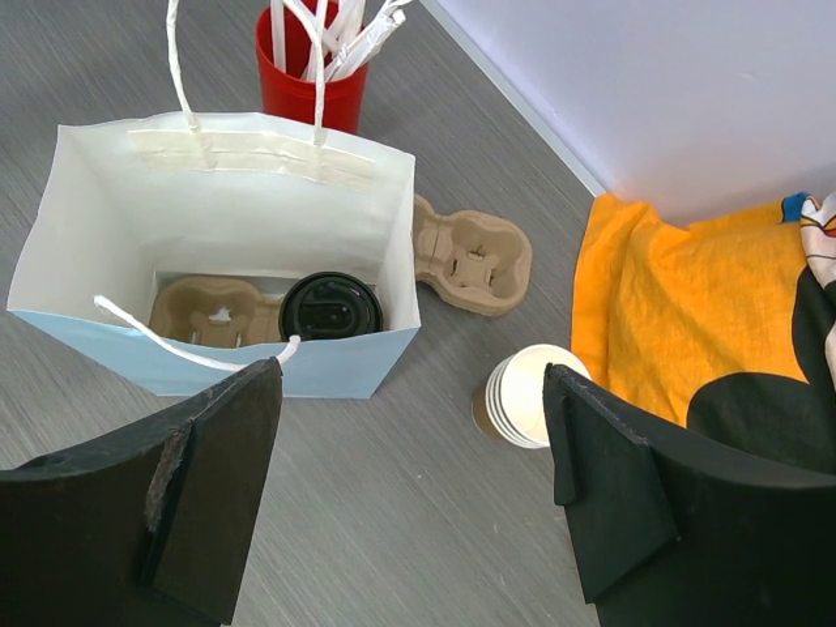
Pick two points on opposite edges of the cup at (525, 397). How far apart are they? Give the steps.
Real span ≈ 9.6 cm
Edge pixels: (501, 438), (556, 346)
Span in the image = √((556 - 501)² + (438 - 346)²) = 107 px
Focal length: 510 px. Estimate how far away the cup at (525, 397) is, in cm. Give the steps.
Distance = focal length · real span / span in the image = 510 · 9.6 / 107 = 45.8 cm
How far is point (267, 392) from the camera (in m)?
0.135
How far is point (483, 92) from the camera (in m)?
0.692
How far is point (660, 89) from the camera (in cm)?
56.6
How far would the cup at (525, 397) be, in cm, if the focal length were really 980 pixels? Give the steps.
Distance = focal length · real span / span in the image = 980 · 9.6 / 107 = 87.9 cm
